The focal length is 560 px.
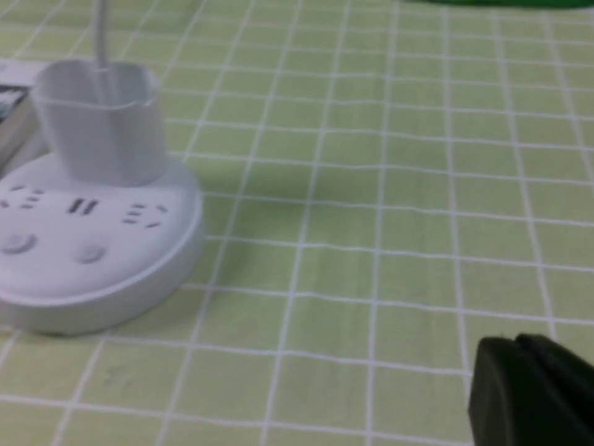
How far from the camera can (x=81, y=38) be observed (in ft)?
1.815

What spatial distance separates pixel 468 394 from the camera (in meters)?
0.279

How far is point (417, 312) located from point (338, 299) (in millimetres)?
45

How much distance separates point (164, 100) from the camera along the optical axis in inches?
18.73

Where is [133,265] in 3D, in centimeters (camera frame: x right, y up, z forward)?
(-8.7, -2.3, 30.3)

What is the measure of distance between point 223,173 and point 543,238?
0.727 ft

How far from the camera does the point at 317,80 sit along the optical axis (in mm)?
495

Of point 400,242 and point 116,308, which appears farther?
point 400,242

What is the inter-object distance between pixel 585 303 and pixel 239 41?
38.6cm

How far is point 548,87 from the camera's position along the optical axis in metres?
0.484

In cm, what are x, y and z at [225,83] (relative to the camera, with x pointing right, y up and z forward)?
(-6.2, 12.1, 49.3)

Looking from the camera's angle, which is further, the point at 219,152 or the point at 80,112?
the point at 219,152

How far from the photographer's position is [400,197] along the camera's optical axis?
1.265 feet

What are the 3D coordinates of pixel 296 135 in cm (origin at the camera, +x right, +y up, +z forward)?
(0.0, 6.8, 43.9)

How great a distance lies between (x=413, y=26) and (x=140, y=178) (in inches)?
13.85

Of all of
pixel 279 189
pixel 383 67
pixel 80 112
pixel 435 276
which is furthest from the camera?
pixel 383 67

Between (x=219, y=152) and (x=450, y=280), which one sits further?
(x=219, y=152)

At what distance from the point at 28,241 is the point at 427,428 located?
0.756 ft

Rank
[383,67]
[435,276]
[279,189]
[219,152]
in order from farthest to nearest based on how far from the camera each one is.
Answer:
[383,67], [219,152], [279,189], [435,276]

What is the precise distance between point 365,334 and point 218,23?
392 mm

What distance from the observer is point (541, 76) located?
19.59 inches

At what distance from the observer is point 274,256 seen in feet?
1.139

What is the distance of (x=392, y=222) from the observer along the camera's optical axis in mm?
368
